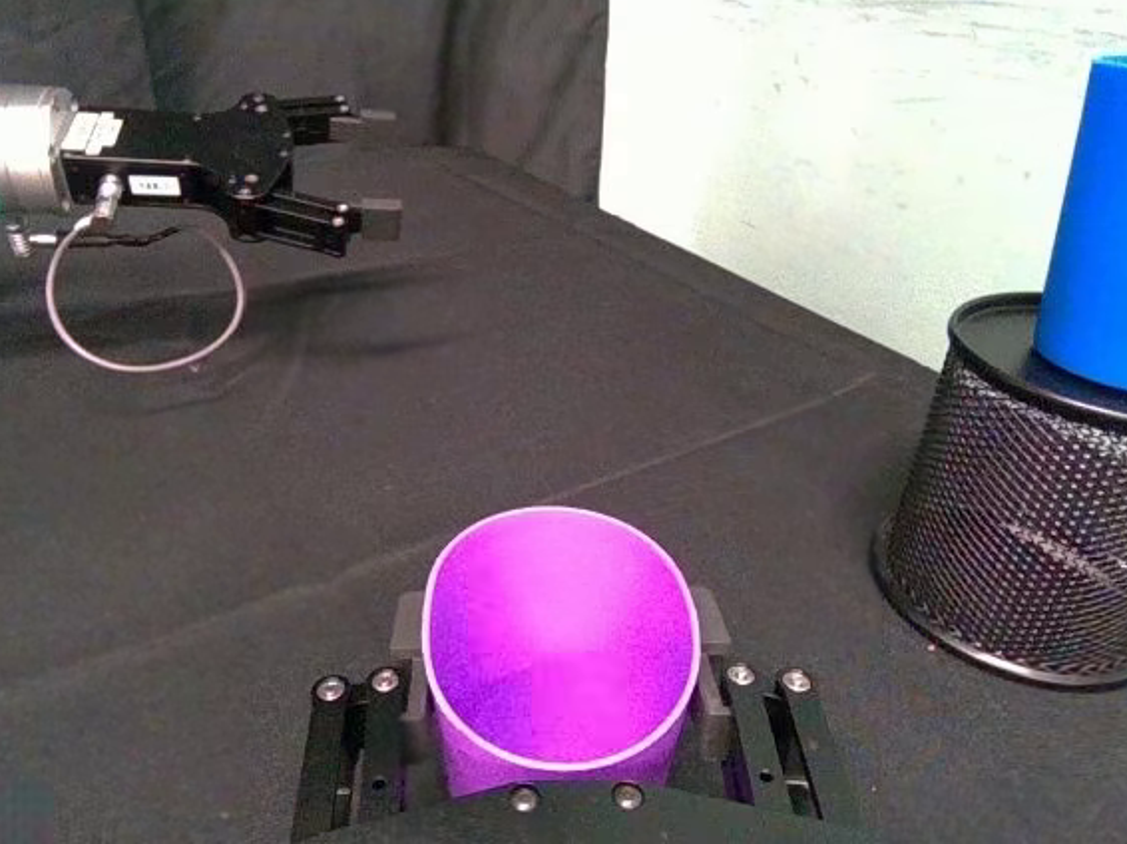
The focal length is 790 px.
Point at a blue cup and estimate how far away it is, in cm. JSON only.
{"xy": [1096, 227], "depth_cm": 20.6}
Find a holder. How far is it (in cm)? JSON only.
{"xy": [1030, 526], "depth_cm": 22.5}
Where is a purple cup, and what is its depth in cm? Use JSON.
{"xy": [558, 643], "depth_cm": 17.6}
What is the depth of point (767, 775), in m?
0.129
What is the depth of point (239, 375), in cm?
40.8
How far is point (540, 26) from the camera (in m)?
0.860
